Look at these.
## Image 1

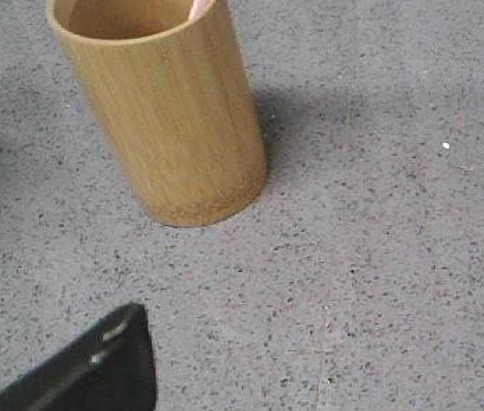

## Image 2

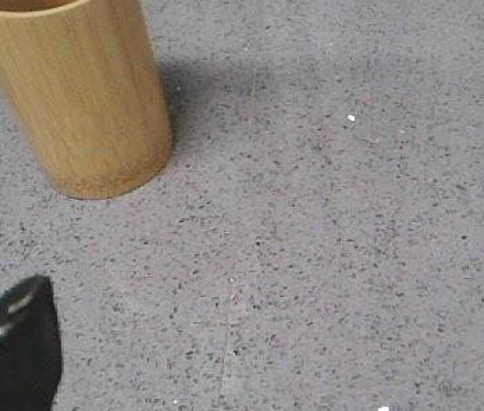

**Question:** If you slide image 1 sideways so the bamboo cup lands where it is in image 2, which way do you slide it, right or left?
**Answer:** left

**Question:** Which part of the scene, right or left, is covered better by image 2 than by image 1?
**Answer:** right

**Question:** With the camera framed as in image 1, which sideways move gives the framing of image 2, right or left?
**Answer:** right

